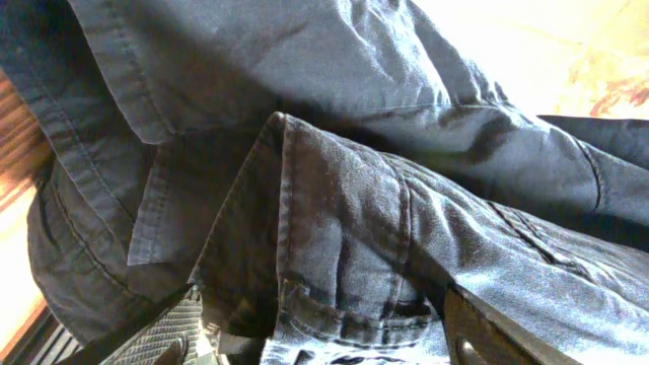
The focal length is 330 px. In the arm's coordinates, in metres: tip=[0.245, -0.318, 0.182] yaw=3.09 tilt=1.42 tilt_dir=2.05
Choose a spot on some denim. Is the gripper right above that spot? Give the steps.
Denim: at (322, 216)
Where the gripper would land: (321, 299)
Offset right in the image ≈ 0.023 m
Offset up in the image ≈ -0.007 m, ignoring height (the point only appears above the landing spot because of the viewpoint)
Image right, in the arm's axes = (cos(yaw), sin(yaw)) = (cos(3.09), sin(3.09)) = (-0.999, 0.052)
Image up, in the arm's axes = (-sin(yaw), cos(yaw)) = (-0.052, -0.999)
Move = offset right × image right + offset up × image up = 0.023 × (-0.999, 0.052) + (-0.007) × (-0.052, -0.999) = (-0.023, 0.008) m
Target = tip + move = (0.245, -0.318) + (-0.023, 0.008) = (0.222, -0.310) m
Length of the move = √((-0.023)² + 0.008²) = 0.024 m
Lined up (within 0.02 m)? 0.024 ≥ 0.02, so no
